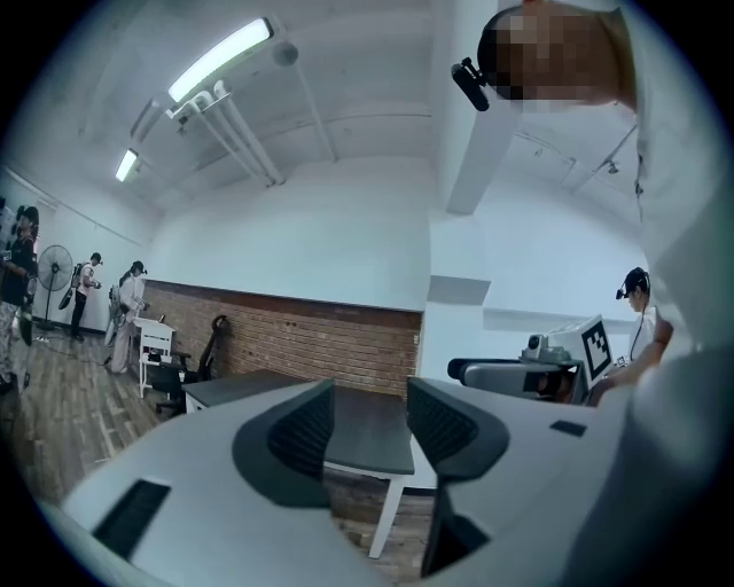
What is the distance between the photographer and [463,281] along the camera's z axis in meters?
1.008

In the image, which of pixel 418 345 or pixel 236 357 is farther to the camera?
pixel 236 357

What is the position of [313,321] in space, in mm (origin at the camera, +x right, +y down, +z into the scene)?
(-457, 244, 1451)

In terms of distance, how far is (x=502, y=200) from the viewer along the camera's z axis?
126.3 cm

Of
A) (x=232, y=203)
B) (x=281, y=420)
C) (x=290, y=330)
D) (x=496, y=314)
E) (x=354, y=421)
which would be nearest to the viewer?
(x=281, y=420)

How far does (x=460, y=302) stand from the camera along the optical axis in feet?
3.625

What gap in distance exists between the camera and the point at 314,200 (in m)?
1.610

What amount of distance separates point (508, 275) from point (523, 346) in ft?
2.005

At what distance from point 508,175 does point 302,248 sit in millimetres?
2270

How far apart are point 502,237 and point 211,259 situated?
3.073m

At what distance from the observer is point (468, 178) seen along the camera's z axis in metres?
0.823

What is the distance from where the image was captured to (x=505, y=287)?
109.7 centimetres

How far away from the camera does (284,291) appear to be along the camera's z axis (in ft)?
4.617

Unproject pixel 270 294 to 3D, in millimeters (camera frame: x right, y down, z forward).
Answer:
(-860, 5, 1427)

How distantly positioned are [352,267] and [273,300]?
2.824 feet

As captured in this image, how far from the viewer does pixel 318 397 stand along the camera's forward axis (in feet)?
0.319

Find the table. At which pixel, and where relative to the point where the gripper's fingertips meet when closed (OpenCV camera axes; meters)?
(367, 425), offset (-0.003, 0.605, 0.624)

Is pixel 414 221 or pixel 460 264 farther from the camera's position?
pixel 414 221
